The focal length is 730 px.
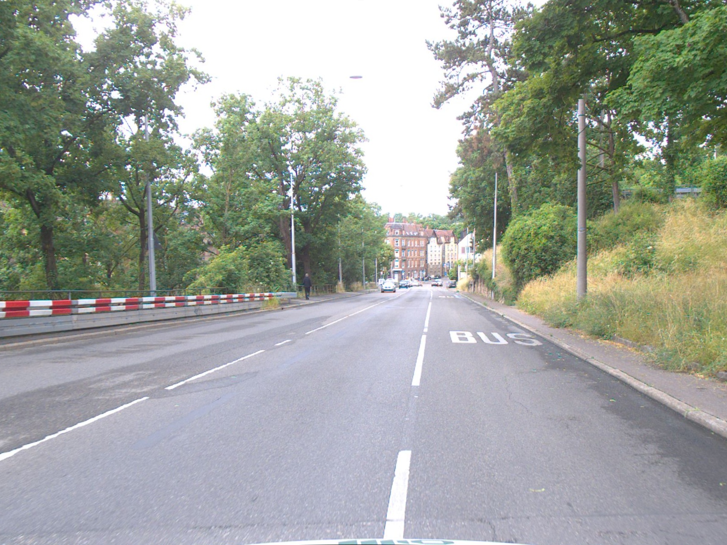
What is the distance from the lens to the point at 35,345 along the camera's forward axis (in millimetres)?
14789

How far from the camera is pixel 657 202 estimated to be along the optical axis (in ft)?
143

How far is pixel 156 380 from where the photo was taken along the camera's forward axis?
1041 cm

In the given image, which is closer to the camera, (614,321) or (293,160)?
(614,321)

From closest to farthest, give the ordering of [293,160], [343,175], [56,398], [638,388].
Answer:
[56,398], [638,388], [293,160], [343,175]

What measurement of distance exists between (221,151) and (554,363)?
43018mm

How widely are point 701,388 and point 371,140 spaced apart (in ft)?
188

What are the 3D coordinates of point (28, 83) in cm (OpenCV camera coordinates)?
(-890, -479, 1942)

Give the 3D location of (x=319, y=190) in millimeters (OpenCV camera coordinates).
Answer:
(-3848, -6787, 63577)

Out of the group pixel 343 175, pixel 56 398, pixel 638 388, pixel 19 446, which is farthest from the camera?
pixel 343 175

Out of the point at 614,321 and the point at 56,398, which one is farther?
the point at 614,321

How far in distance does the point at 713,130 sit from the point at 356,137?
45002 millimetres

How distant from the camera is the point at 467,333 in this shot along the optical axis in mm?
20962

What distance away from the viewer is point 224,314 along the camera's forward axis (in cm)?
2915

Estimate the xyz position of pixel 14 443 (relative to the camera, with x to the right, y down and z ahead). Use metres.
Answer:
(-3.06, 1.43, 6.42)

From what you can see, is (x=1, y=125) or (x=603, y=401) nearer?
(x=603, y=401)

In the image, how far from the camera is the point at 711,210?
1411 inches

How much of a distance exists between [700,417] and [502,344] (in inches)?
379

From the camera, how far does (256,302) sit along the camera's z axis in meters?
35.8

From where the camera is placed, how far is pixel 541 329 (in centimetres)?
2187

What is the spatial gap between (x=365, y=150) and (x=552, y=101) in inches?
1916

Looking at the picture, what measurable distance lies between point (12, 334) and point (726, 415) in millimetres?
13176

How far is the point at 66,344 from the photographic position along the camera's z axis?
51.1 ft
